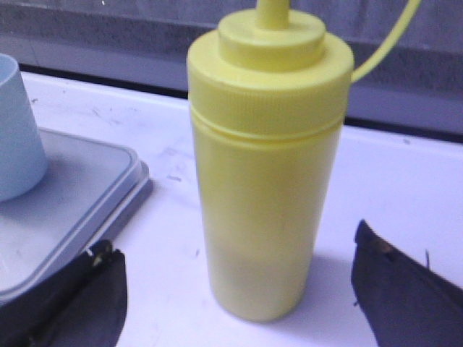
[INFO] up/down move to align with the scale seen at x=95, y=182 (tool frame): Down 3.5 centimeters.
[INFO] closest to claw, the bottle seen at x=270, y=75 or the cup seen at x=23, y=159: The bottle.
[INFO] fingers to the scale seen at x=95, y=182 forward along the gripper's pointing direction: 14.6 centimeters.
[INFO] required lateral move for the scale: Left.
